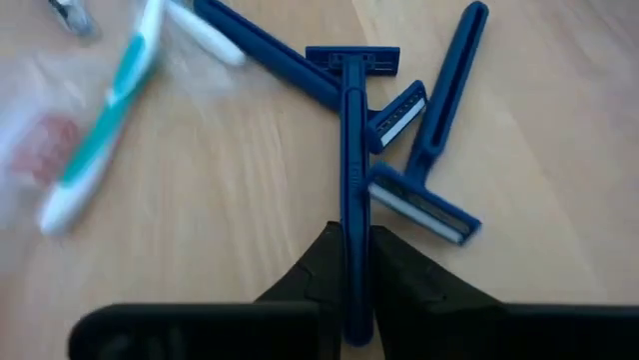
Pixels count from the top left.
Input: what depth is the spot at x=13, y=186 at
(1) 3.3cm
(2) 1.8cm
(3) 11.3cm
(4) 6.1cm
Output: 3
Input: Quick check: how far is the razor at x=351, y=150 from the spot at x=405, y=160 (cm)?
Output: 2.2cm
Input: Could you work out the distance between the spot at x=591, y=116 and the spot at x=525, y=294?
(1) 32.6cm
(2) 16.0cm
(3) 7.9cm
(4) 66.6cm
Output: 3
